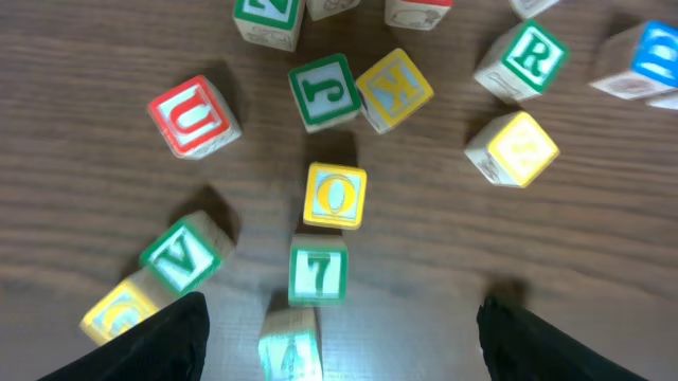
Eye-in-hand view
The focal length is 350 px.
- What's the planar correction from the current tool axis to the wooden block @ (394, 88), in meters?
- right 0.028m and up 0.042m
